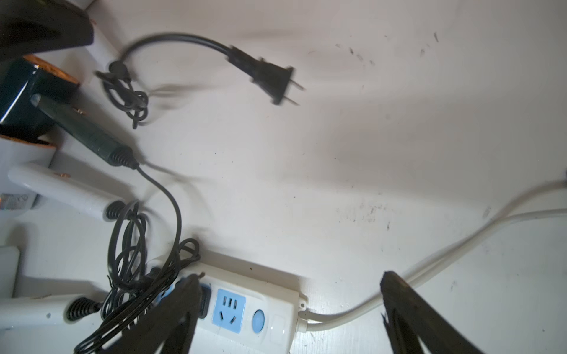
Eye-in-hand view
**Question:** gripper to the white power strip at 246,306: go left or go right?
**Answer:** left

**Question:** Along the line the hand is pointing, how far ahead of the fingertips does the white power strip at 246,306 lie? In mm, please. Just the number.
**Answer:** 65

